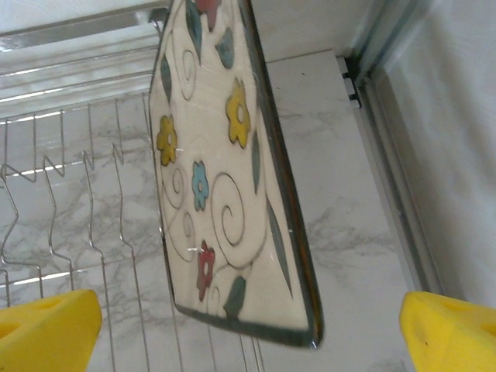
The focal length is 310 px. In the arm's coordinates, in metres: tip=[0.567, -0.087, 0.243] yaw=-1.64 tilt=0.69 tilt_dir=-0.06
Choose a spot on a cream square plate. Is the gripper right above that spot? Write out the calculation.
Cream square plate: pixel (242, 274)
Where the gripper would land: (250, 294)
Gap right in the picture ≈ -0.005 m
Gap up in the picture ≈ 0.009 m
Picture right, in the arm's axes = (cos(yaw), sin(yaw)) = (cos(-1.64), sin(-1.64)) = (-0.069, -0.998)
Picture up, in the arm's axes = (-sin(yaw), cos(yaw)) = (0.998, -0.069)
Move = gap right * picture right + gap up * picture up = -0.005 * (-0.069, -0.998) + 0.009 * (0.998, -0.069) = (0.009, 0.004) m
New position = tip + move = (0.567, -0.087) + (0.009, 0.004) = (0.576, -0.083) m
Length of the move = sqrt(0.009^2 + 0.004^2) = 0.010 m
Lined up (within 0.02 m)? 0.010 < 0.02, so yes
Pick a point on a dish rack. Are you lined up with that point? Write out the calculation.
Dish rack: pixel (80, 225)
Where the gripper would land: (250, 294)
Gap right in the picture ≈ -0.184 m
Gap up in the picture ≈ 0.055 m
Picture right, in the arm's axes = (cos(yaw), sin(yaw)) = (cos(-1.64), sin(-1.64)) = (-0.069, -0.998)
Picture up, in the arm's axes = (-sin(yaw), cos(yaw)) = (0.998, -0.069)
Move = gap right * picture right + gap up * picture up = -0.184 * (-0.069, -0.998) + 0.055 * (0.998, -0.069) = (0.068, 0.180) m
New position = tip + move = (0.567, -0.087) + (0.068, 0.180) = (0.635, 0.093) m
Length of the move = sqrt(0.068^2 + 0.180^2) = 0.192 m
Lined up (within 0.02 m)? 0.192 >= 0.02, so no
